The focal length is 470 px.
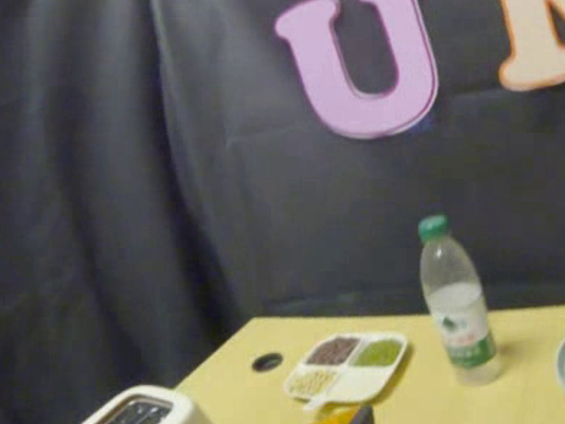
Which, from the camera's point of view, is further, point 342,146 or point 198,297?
point 198,297

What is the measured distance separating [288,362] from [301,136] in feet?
1.42

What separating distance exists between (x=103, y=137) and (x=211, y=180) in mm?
269

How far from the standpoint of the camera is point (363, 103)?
2.434 feet

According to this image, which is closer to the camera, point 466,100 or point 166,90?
point 466,100

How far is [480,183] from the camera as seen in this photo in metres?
0.66

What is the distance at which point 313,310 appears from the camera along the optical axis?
3.156 ft

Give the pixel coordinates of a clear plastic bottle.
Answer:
[457, 300]

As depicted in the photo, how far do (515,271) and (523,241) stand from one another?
0.215 ft

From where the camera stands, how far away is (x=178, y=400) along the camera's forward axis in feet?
1.26

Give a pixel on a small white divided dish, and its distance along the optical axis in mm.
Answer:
(345, 367), 615 mm

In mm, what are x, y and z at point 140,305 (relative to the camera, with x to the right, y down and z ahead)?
(-328, 215, 994)

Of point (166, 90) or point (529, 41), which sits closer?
point (529, 41)

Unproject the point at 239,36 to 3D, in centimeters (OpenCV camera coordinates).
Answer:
(-11.1, -37.1, 85.6)

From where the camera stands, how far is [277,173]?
2.939 feet

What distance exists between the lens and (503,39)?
0.57 meters

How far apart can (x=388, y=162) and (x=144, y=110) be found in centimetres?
56.2

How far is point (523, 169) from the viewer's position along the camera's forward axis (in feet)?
2.01

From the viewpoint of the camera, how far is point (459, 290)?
1.542ft
